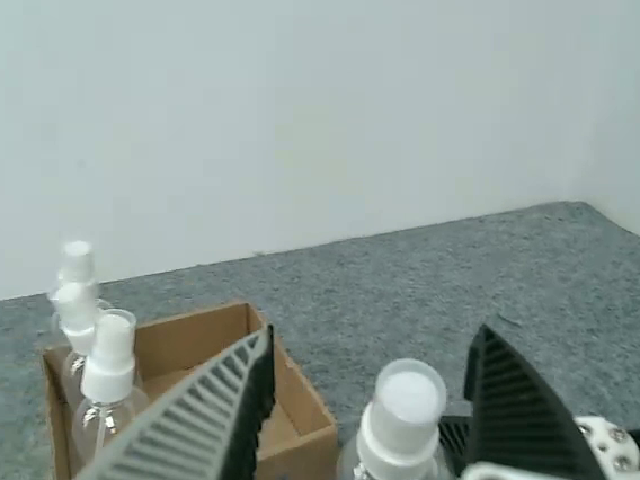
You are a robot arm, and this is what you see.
Question: How distant is the spot at [504, 312] from the spot at [200, 98]? Give it in centimeters.
Answer: 39.4

Question: Measure the straight-line distance from the spot at [568, 479] to the spot at [479, 384]. Give it in centimeters.
Answer: 2.8

Question: At what distance from the camera does the spot at [300, 358] appear? Give it in centimeters.
Answer: 47.1

Question: Guess how far the spot at [568, 479] is from the lens. Give it in centimeters.
Answer: 7.5

Question: depth from camera for the spot at [200, 98]
Give it in centimeters.
Answer: 53.5

